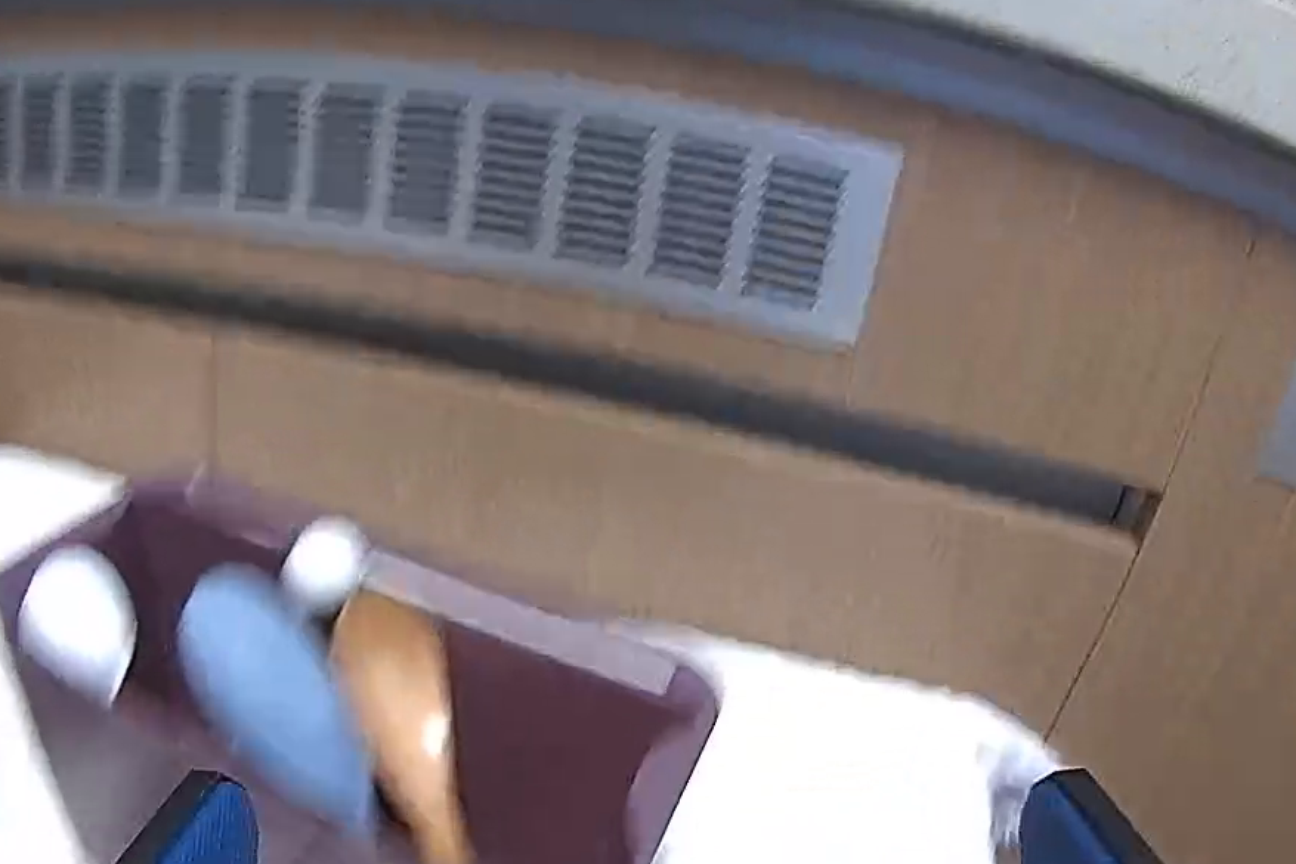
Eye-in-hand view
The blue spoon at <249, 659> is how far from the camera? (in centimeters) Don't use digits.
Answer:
twenty centimetres
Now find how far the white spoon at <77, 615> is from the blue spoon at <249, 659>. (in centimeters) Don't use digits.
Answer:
six centimetres
